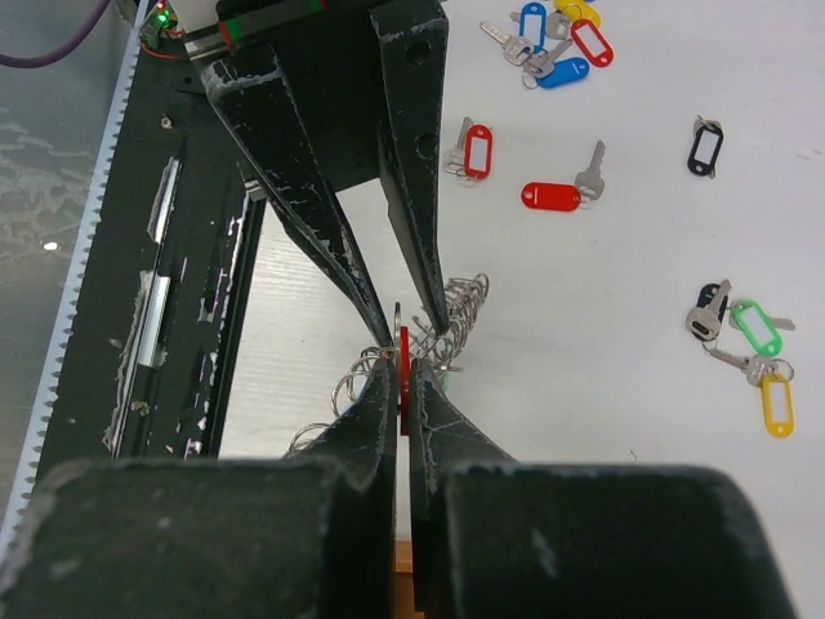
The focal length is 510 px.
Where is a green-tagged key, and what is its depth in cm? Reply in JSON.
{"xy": [752, 319], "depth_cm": 39.5}
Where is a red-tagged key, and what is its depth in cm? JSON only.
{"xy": [543, 196], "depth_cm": 41.0}
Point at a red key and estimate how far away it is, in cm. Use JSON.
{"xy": [480, 136], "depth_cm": 41.9}
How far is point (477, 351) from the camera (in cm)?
38.8
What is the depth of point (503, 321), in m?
0.393
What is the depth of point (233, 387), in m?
0.378
